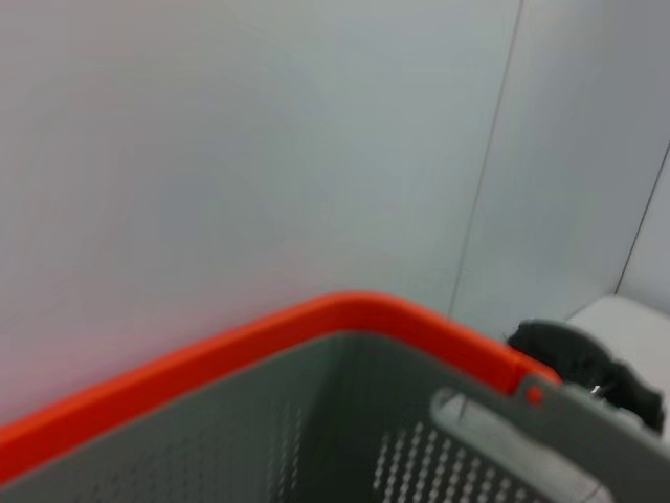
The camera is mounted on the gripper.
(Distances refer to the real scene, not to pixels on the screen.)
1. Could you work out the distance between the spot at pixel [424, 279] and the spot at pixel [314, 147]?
186mm
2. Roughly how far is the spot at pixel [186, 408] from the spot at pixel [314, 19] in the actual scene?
211mm
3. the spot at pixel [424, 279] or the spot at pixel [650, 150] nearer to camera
the spot at pixel [424, 279]
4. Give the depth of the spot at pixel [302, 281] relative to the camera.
404mm
